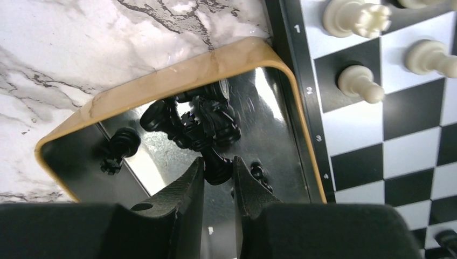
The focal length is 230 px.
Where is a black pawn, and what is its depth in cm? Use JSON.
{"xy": [124, 143], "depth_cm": 14.5}
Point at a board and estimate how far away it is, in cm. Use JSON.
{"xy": [385, 142], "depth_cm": 13.9}
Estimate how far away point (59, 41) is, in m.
0.123
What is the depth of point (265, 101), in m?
0.139
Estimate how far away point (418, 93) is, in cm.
12.3
